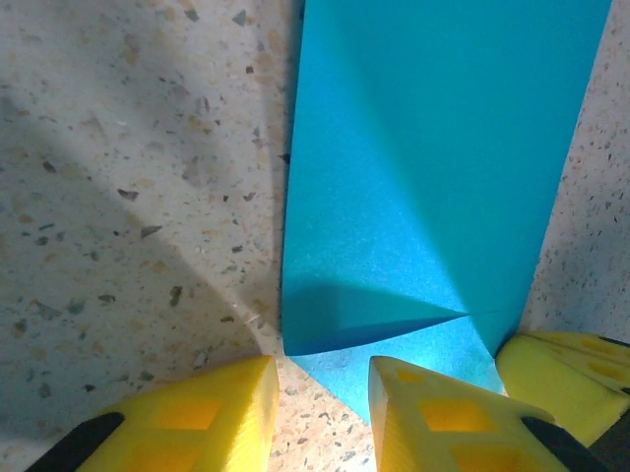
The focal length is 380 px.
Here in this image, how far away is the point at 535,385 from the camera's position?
12.5 cm

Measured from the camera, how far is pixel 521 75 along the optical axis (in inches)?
4.29

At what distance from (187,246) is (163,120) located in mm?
24

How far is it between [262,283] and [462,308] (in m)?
0.072

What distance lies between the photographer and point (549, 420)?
2.51 inches

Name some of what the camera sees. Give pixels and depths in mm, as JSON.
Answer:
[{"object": "folded blue paper", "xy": [433, 177], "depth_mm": 102}]

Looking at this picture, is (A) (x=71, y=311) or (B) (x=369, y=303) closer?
(A) (x=71, y=311)

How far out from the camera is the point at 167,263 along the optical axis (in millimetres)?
74

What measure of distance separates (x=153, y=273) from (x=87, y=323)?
0.014 meters

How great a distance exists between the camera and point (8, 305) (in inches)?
2.47

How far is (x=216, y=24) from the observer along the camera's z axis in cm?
6.7

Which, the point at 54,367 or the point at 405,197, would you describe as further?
the point at 405,197

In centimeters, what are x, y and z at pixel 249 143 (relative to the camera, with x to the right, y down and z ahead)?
(-1.3, -1.8, 7.6)

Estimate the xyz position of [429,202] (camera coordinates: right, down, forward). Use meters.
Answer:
(0.031, -0.009, 0.104)

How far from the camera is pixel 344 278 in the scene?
0.316 ft

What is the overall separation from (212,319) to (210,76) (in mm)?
48

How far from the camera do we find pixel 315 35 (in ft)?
0.250

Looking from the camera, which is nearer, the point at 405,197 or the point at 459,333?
the point at 405,197
